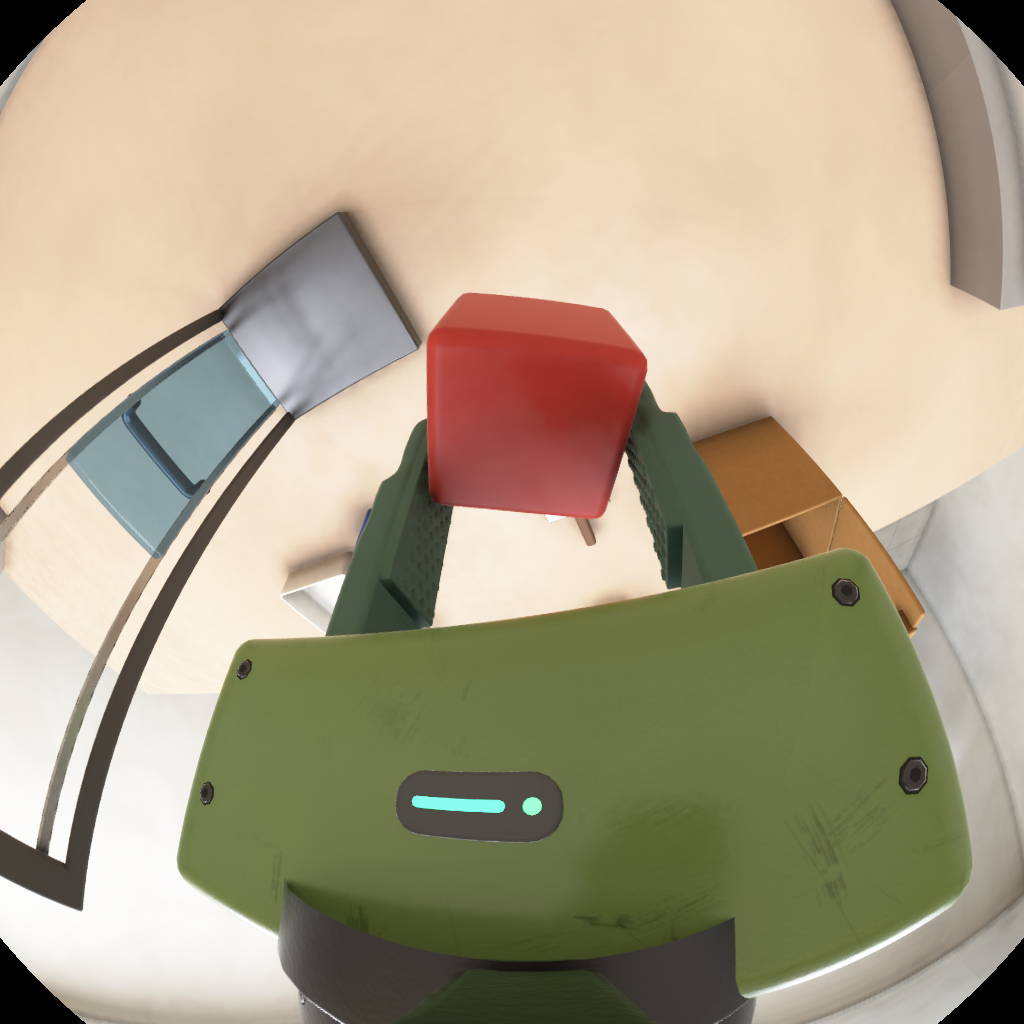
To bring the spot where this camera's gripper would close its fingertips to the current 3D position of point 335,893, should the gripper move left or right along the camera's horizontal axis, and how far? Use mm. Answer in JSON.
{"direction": "left", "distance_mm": 27}

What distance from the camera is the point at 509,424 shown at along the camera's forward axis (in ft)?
0.299

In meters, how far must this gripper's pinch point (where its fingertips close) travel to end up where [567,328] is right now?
0.055

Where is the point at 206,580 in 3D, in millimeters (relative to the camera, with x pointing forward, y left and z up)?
(433, 418, -94)

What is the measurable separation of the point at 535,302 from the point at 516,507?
0.199 feet

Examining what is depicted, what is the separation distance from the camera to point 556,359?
0.080 metres

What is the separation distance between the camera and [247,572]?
0.419 meters

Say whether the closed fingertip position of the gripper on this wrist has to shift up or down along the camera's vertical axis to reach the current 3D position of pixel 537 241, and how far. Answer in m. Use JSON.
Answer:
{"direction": "up", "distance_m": 0.133}

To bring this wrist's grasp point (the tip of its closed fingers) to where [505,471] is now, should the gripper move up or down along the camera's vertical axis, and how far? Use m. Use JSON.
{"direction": "down", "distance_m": 0.027}

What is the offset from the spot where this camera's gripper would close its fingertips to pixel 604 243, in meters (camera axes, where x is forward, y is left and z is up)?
(0.071, -0.053, 0.134)

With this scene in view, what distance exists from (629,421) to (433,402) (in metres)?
0.046

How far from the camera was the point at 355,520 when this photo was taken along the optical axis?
0.365 m

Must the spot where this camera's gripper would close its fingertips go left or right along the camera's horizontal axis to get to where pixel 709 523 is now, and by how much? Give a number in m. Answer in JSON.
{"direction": "right", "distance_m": 0.029}

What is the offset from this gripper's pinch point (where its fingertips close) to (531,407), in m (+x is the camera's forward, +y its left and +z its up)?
(-0.053, 0.002, -0.014)

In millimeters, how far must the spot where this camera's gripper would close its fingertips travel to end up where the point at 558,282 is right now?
146

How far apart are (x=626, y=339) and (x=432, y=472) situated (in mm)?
59

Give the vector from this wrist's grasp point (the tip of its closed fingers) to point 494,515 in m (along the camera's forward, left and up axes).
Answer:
(0.223, 0.022, -0.041)

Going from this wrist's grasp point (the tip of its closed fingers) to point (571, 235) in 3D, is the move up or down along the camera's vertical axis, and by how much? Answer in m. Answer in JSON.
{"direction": "up", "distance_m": 0.137}

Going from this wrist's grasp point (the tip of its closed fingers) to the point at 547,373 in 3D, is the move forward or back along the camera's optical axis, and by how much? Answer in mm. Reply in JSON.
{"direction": "back", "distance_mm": 59}

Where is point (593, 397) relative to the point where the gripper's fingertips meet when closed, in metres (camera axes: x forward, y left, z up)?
(-0.056, -0.012, -0.012)
